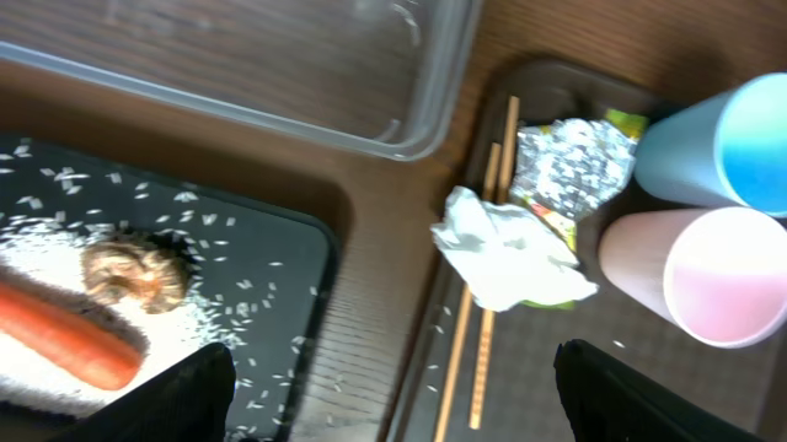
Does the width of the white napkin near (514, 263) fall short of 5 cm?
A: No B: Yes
A: No
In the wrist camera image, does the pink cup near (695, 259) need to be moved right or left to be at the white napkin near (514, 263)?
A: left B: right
A: left
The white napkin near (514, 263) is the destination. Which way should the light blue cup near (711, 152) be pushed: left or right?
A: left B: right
A: left
